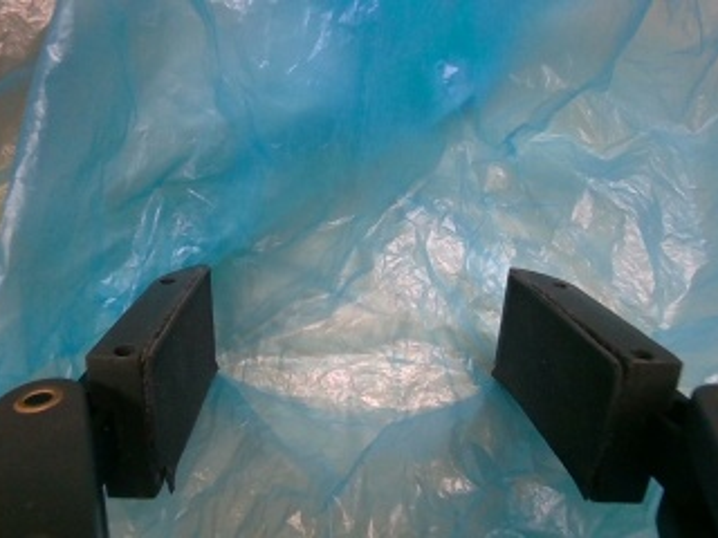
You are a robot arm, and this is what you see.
Next: the spot at pixel (236, 193) or the spot at pixel (573, 95), which is closer to the camera?
Answer:
spot at pixel (236, 193)
How far would I have to move to get from the spot at pixel (236, 193) to the spot at pixel (81, 283) in a straight line (cm)? No need to be exact. Digits only.
Answer:
5
Range to the spot at pixel (133, 283) (cm)? No need to be exact. Digits only.
Answer:
13
I'm wondering how far the spot at pixel (371, 113) is from the spot at pixel (133, 283). Use cm. No need to be exact. Digits only.
Answer:
9
Quick one: the spot at pixel (81, 283) nearer the lens than the spot at pixel (606, 328)?
Answer:
Nope
If you stretched a string from the spot at pixel (389, 211) straight to the spot at pixel (606, 328), how long would it be (cm)? No need to be exact. Digits only.
Answer:
8
What distance separates the spot at pixel (371, 113) from the camera (cm)? No need to be exact. Digits only.
Answer:
16
